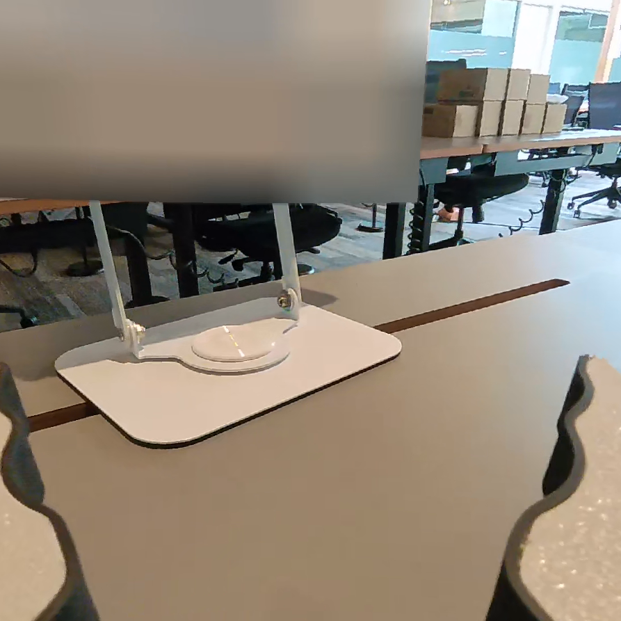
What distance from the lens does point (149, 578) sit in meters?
0.216

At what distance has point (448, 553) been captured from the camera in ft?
0.760

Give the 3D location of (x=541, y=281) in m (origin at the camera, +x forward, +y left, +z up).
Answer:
(0.608, -0.242, 0.022)

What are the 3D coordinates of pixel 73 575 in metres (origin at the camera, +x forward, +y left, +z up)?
(0.066, 0.030, -0.034)

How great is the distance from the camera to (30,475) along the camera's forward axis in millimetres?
92

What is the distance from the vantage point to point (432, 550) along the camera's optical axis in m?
0.234

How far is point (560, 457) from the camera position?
95 mm

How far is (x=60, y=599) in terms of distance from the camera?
2.45 inches

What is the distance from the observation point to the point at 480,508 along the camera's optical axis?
0.855ft

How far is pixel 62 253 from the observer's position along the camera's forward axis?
3.733 metres

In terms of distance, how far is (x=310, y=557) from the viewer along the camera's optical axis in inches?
9.01

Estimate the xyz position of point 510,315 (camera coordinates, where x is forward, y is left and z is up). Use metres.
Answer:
(0.511, -0.178, -0.010)
